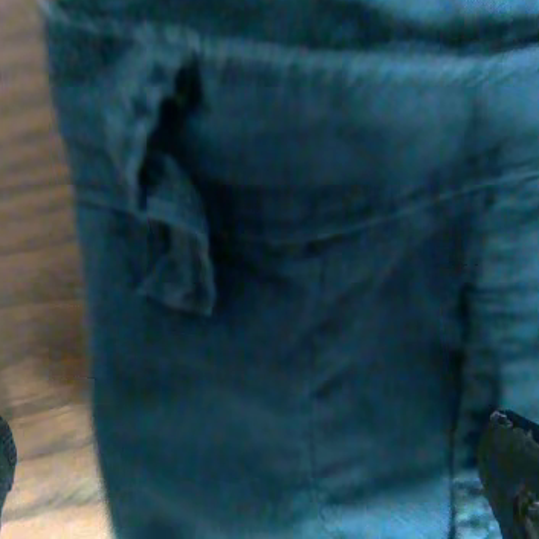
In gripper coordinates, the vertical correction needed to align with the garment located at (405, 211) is 1.5 inches up.
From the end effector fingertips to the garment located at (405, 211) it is 2.1 inches.
